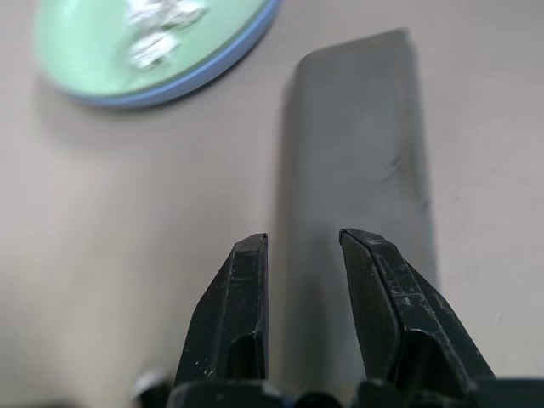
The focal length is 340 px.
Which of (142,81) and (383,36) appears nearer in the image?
(383,36)

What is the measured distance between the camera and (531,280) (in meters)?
0.129

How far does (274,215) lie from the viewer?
0.164 m

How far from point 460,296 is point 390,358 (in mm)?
86

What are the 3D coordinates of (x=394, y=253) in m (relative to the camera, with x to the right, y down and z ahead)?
(0.029, 0.012, 0.080)

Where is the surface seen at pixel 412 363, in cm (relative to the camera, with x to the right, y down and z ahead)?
(2.7, 3.1, 6.4)

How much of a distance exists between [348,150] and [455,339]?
10.0 centimetres

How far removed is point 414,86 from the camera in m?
0.154

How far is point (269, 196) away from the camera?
0.168 metres

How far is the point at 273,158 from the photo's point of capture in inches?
6.86

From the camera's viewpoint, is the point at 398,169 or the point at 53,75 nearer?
the point at 398,169

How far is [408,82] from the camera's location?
0.505 ft

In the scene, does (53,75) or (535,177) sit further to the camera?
(53,75)

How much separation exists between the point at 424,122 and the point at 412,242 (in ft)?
0.199

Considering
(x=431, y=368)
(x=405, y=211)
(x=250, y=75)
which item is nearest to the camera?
(x=431, y=368)

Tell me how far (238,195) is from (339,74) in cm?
8.0

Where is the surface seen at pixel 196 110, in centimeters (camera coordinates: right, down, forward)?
(-4.6, -5.8, 20.3)

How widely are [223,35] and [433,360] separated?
204mm

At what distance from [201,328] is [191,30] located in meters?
0.204

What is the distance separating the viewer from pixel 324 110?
16.0cm

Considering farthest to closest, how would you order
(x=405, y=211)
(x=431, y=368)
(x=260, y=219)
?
(x=260, y=219) → (x=405, y=211) → (x=431, y=368)

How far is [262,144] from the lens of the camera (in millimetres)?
180

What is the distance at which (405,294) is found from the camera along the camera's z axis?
2.69 inches
